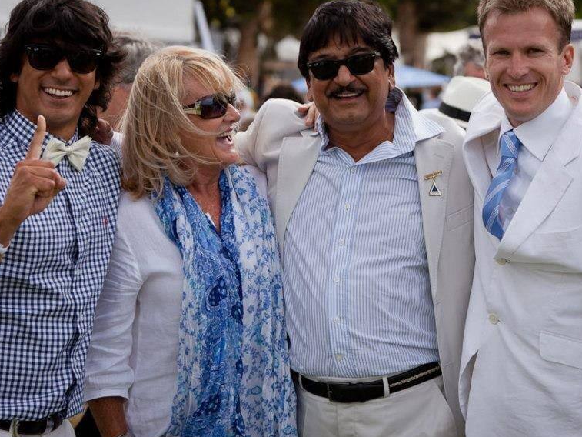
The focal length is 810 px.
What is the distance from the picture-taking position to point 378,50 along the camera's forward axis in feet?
10.7

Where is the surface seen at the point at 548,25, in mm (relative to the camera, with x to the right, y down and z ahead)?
(917, -685, 2868)

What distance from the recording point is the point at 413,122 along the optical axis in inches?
133

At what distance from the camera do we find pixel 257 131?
11.9 feet

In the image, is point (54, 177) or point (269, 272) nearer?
point (54, 177)

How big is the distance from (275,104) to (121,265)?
1100 mm

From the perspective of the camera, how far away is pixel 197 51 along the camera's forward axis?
10.6ft

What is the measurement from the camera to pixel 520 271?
2.85 meters

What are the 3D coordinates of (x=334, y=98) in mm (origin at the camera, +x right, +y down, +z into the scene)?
(175, -479, 3231)

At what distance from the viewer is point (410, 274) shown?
3.18m

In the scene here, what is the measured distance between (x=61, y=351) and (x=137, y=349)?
37cm

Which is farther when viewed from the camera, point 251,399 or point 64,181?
point 251,399

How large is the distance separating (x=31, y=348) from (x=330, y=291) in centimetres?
110

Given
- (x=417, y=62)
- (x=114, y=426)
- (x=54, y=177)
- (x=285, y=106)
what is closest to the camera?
(x=54, y=177)

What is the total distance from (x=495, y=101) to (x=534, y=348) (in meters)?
1.06

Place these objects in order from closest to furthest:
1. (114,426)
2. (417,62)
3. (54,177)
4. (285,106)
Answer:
(54,177) < (114,426) < (285,106) < (417,62)

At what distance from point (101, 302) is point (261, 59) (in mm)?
26987

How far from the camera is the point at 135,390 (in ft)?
10.2

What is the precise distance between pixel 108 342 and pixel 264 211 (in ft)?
2.63

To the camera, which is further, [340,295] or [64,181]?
[340,295]

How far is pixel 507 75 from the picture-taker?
289 centimetres

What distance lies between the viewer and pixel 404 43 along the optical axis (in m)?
29.4

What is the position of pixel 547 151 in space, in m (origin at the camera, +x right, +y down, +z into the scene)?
(0.91, -0.24, 2.85)
